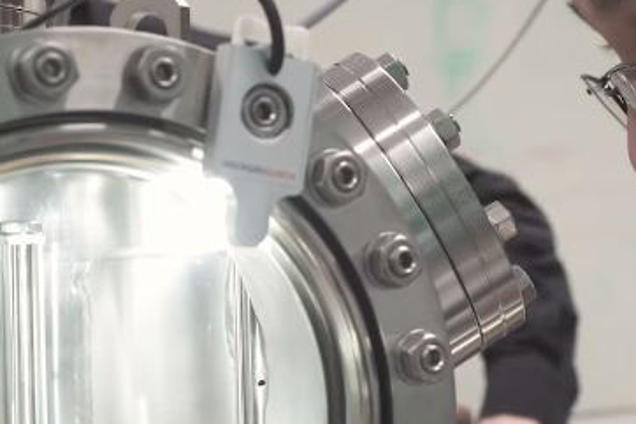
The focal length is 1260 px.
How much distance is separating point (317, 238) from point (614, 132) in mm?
2563

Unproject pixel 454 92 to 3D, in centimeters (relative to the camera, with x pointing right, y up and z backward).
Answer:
(29, 25, -262)

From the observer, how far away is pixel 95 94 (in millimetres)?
373

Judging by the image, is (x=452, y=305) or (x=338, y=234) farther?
(x=452, y=305)

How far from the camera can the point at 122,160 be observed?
0.40 meters

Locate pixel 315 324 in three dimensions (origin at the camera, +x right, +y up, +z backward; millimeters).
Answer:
(-1, -37, -421)

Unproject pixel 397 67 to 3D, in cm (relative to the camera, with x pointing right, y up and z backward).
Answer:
(3, 6, -50)

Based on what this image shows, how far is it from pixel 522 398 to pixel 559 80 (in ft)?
4.56

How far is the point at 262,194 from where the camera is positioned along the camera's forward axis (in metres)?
0.38

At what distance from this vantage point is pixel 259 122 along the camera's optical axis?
15.3 inches

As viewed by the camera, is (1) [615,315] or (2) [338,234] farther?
(1) [615,315]

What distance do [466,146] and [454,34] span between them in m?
0.24

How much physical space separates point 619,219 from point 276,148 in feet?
8.54

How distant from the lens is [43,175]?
473 millimetres

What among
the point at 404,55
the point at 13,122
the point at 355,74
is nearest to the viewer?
the point at 13,122

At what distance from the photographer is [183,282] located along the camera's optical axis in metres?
0.56

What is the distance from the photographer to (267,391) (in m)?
0.51

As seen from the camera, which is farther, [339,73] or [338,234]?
[339,73]

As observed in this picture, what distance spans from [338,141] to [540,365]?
1.25 meters

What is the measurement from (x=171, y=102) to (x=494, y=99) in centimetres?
242

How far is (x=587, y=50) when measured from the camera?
2.86m

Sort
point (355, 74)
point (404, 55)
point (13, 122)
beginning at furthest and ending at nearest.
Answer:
point (404, 55) > point (355, 74) > point (13, 122)

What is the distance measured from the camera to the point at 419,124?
1.56 ft
